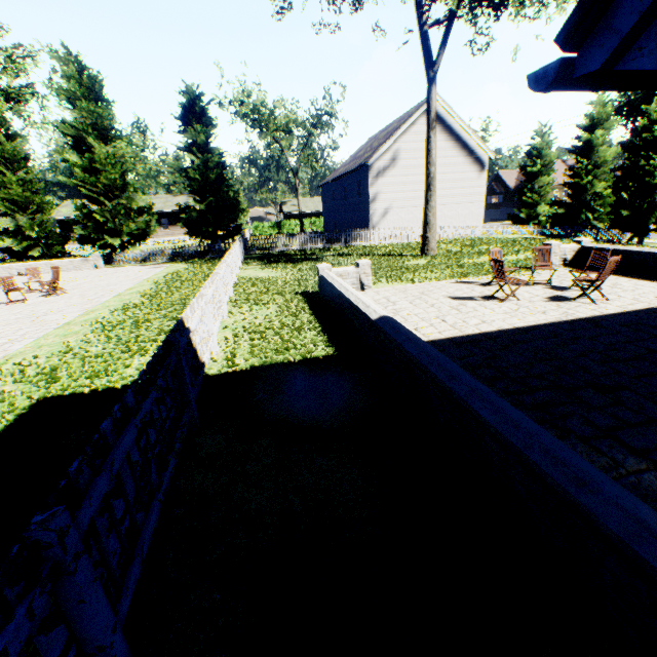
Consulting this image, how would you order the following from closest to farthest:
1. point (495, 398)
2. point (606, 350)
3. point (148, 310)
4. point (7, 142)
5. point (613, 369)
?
point (495, 398)
point (613, 369)
point (606, 350)
point (148, 310)
point (7, 142)

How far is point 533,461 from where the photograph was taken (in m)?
2.43

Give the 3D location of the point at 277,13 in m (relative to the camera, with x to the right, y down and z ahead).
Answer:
(-2.74, -16.96, 17.70)

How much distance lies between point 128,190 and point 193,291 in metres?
17.5

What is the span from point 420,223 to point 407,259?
1187 centimetres

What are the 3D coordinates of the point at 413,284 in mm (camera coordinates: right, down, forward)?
(2979, -1535, 11555)

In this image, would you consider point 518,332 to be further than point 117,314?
No

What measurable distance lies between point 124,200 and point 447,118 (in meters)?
25.3

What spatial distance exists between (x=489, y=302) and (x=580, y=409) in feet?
16.9

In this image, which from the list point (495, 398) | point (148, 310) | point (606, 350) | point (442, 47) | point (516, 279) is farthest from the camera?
point (442, 47)

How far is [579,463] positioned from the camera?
2277 mm

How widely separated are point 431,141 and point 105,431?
60.5 feet

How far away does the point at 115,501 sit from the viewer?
2307 millimetres

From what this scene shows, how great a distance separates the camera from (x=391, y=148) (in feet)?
82.3

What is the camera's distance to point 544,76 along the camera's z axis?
2033mm

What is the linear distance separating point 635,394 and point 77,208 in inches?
1162

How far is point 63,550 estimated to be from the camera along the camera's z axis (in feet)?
5.26

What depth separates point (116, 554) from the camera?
2229 millimetres

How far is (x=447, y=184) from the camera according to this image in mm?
26812

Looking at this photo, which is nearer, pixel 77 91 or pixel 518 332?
pixel 518 332

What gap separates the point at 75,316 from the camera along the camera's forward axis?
34.7 ft

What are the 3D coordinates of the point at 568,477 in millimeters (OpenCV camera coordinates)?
(1620, 1010, 2221)
